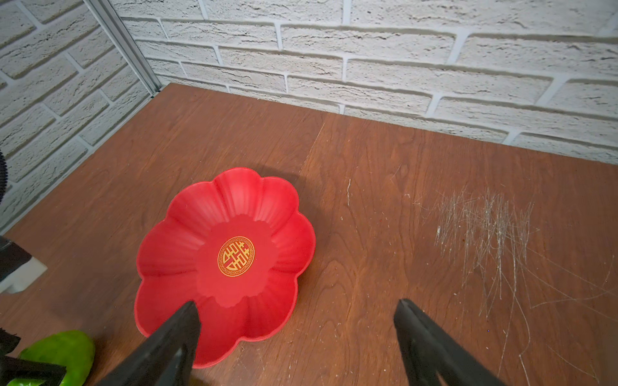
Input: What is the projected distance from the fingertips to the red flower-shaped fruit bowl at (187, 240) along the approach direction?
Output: 0.223 m.
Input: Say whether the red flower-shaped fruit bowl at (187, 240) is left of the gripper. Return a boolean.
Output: True
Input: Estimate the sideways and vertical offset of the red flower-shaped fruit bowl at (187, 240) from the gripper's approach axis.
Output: Left: 0.176 m / down: 0.146 m.
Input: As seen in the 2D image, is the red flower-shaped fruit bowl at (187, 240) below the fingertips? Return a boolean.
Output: False.
